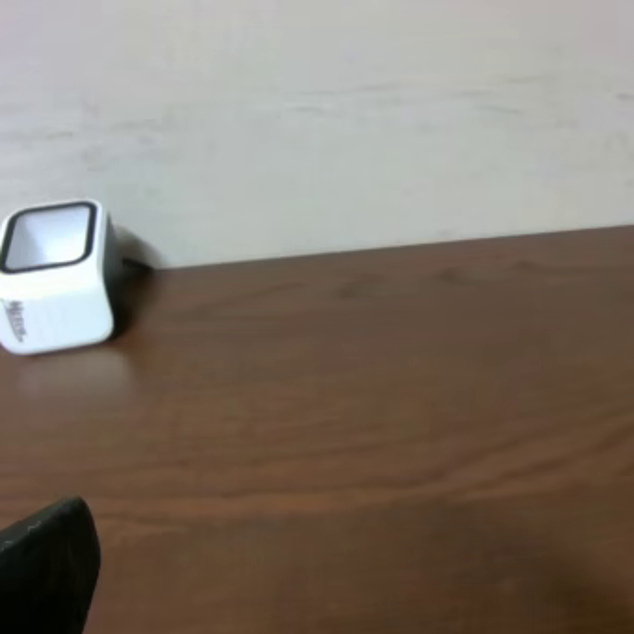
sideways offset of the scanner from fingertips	Left 10.2 inches
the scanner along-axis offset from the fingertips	13.8 inches
